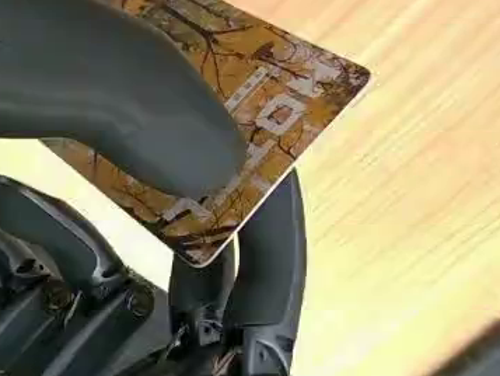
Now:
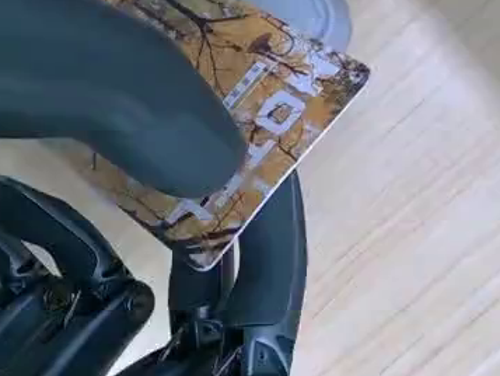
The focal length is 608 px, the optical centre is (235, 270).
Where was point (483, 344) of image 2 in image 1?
[348, 47]
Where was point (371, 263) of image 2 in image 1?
out of view
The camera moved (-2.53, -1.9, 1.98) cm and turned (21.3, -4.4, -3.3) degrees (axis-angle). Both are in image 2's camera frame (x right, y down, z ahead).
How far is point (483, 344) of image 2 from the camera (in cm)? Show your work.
In image 1: (348, 47)
Lens distortion: small
With the camera's turn undone = (348, 47) rotated by (-21.3, 4.4, 3.3) degrees = (395, 288)
Shift in x = 395 - 483 = -88 px
Pixels from centre = 395 - 235 = 160 px
Depth = (focal length * move right - pixels from centre * move ahead) / shift = (608 * (-2.53) - 160 * 1.98) / (-88) = (-1538.24 - 316.8) / (-88) = -1855.04 / (-88) = 21.1 cm
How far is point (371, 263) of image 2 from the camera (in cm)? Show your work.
In image 1: out of view, so can't triangulate
Depth ≈ 19.8 cm
